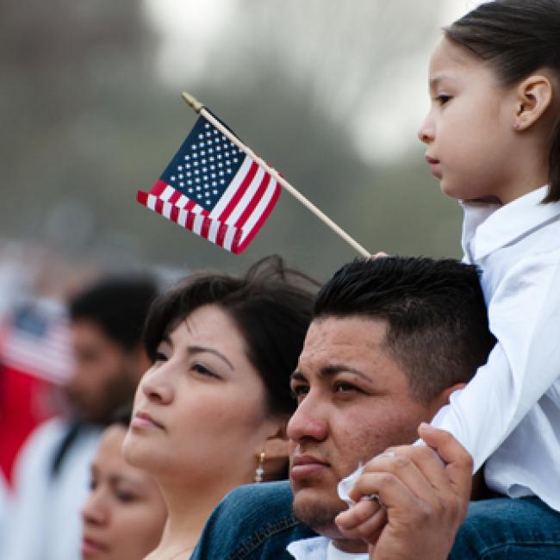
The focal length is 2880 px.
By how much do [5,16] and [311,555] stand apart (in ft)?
105

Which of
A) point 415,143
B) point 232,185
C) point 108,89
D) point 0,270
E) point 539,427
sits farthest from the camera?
point 108,89

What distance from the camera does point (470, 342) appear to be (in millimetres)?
6551

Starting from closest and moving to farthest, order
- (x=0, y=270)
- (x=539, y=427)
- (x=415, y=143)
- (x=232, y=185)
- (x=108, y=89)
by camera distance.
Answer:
(x=539, y=427)
(x=232, y=185)
(x=0, y=270)
(x=415, y=143)
(x=108, y=89)

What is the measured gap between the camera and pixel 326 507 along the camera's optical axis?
6.13m

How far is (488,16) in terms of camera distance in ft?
23.0

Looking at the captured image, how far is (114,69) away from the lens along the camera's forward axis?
116ft

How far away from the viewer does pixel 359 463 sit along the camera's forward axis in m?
6.16

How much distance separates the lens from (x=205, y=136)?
845cm

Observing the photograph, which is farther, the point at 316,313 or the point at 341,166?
the point at 341,166

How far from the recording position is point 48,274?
64.8 feet

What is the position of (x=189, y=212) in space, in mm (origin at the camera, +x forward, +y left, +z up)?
(8312, 262, 195)

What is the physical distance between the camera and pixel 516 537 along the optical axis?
19.0 ft

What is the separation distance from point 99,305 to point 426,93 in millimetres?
7819

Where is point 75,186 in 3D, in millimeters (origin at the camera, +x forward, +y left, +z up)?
(32719, 2325, 1062)

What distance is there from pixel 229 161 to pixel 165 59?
2560cm

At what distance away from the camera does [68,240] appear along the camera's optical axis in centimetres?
2348

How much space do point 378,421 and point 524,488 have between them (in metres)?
0.36

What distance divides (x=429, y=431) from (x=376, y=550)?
0.28m

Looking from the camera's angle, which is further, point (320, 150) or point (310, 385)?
point (320, 150)

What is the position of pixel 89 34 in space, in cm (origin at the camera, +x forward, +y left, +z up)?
(3728, 247, 317)

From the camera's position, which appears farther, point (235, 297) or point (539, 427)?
point (235, 297)

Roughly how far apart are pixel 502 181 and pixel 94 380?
7668mm
